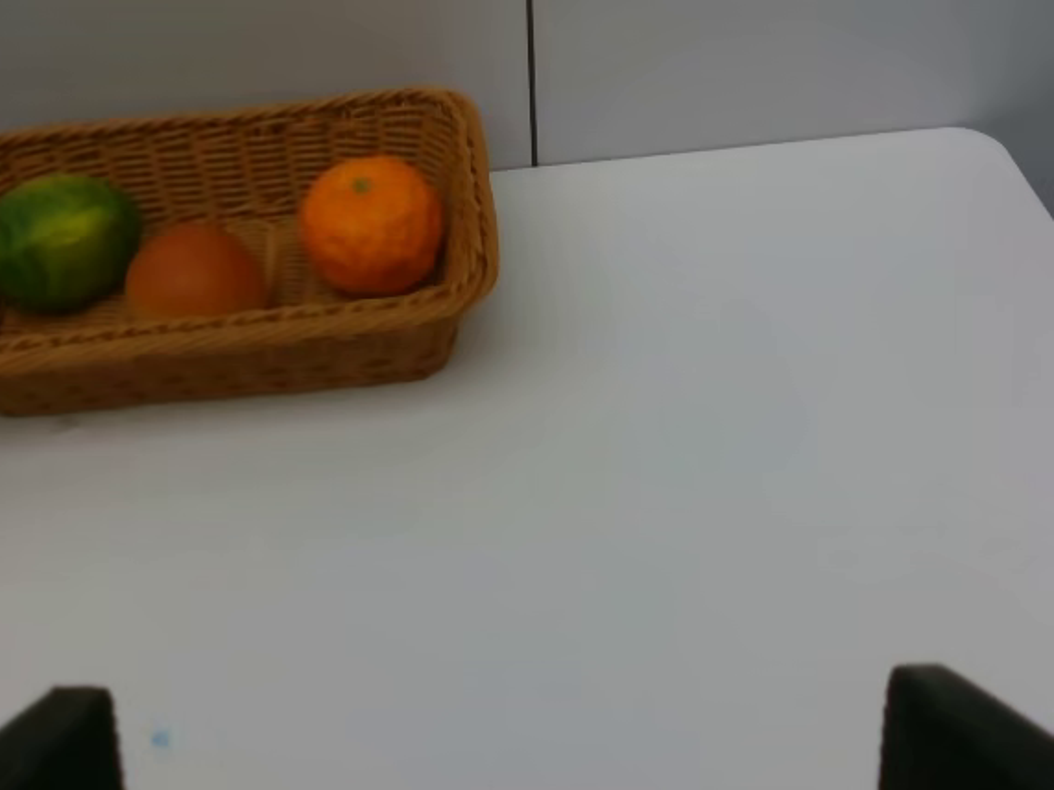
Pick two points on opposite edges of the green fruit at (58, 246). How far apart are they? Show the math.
True size ~ 7.2 cm
Edge pixels: (58, 174), (58, 312)
Apparent size = 312 - 174 = 138 px
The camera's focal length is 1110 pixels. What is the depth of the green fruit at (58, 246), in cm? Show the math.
Distance = focal length * true size / apparent size = 1110 * 7.2 / 138 = 57.9 cm
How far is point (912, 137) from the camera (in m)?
0.701
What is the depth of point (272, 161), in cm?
65.9
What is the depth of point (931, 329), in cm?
57.0
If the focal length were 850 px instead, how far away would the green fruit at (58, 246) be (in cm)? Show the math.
Distance = focal length * true size / apparent size = 850 * 7.2 / 138 = 44.3 cm
